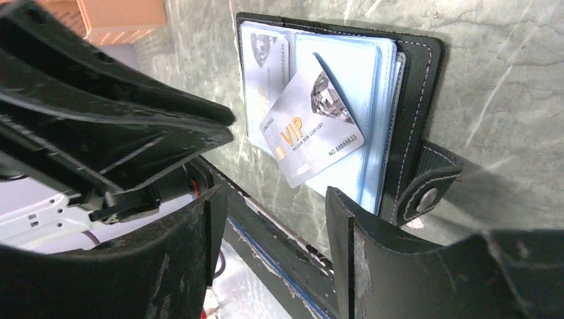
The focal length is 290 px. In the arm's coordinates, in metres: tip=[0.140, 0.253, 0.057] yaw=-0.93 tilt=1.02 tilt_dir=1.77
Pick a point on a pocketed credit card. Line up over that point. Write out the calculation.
Pocketed credit card: at (312, 134)
Spot straight below the gripper: (333, 171)
Error right in the image: about -0.016 m
Error up in the image: about 0.018 m
Image right, in the arm's axes = (cos(yaw), sin(yaw)) = (cos(-0.93), sin(-0.93)) = (0.598, -0.802)
Image up, in the arm's axes = (-sin(yaw), cos(yaw)) = (0.802, 0.598)
Move = error right * image right + error up * image up = -0.016 * (0.598, -0.802) + 0.018 * (0.802, 0.598) = (0.005, 0.024) m
New position = tip + move = (0.140, 0.253) + (0.005, 0.024) = (0.145, 0.277) m
Length of the move = sqrt(0.005^2 + 0.024^2) = 0.025 m
Lined up to begin with (within 0.02 m)? 0.025 >= 0.02, so no
